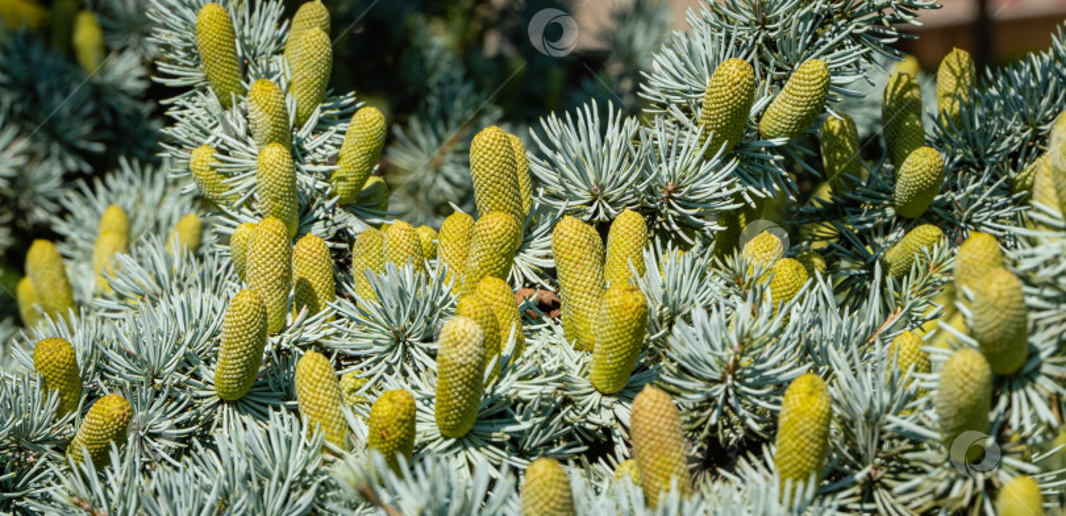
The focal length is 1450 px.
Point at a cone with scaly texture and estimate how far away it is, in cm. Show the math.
Location: (578, 279)
Endpoints: (573, 217), (583, 349)
Apparent span = √((583 − 573)² + (349 − 217)²) = 132 px
Real span ≈ 4.4 cm
Depth = focal length × real span / apparent span = 1450 × 4.4 / 132 = 48.3 cm
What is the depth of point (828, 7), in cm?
54.5
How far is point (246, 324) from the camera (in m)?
0.477
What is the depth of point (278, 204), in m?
0.545
